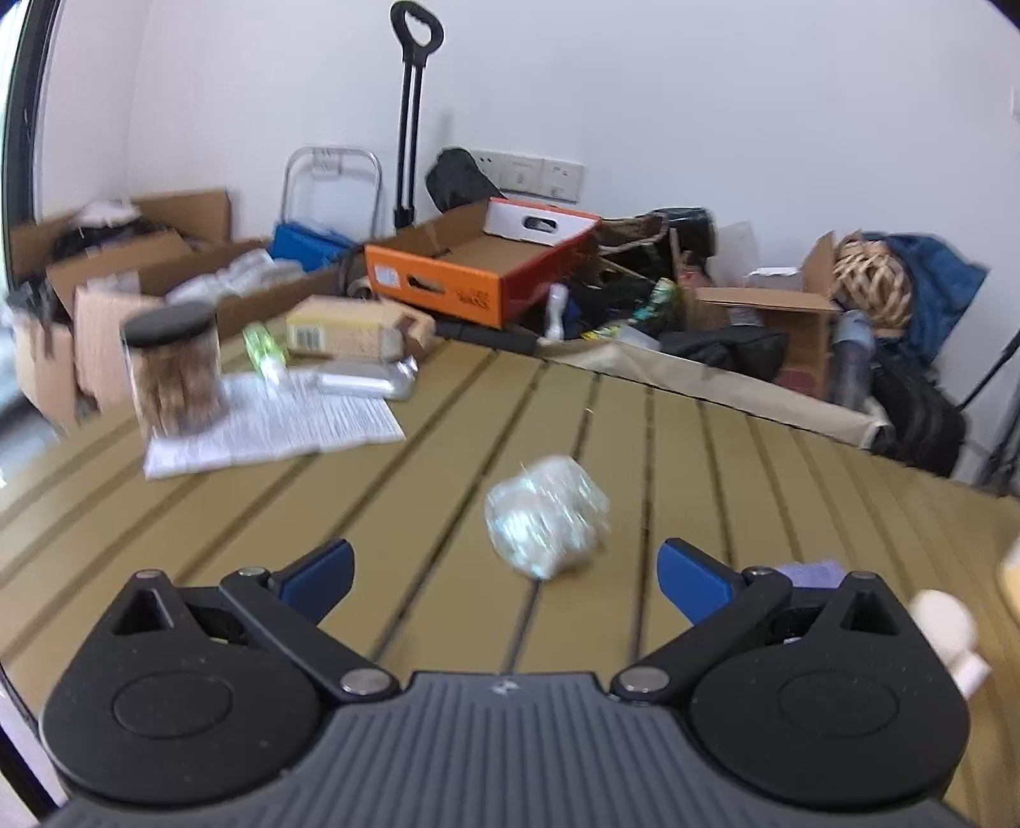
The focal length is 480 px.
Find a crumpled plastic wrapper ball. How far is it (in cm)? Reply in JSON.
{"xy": [546, 516], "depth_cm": 23.4}
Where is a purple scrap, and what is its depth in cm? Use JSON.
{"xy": [810, 573], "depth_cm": 24.1}
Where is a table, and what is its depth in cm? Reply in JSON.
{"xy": [192, 541], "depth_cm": 23.3}
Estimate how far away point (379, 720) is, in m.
0.051
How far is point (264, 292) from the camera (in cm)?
65.0
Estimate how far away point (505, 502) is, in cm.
24.2
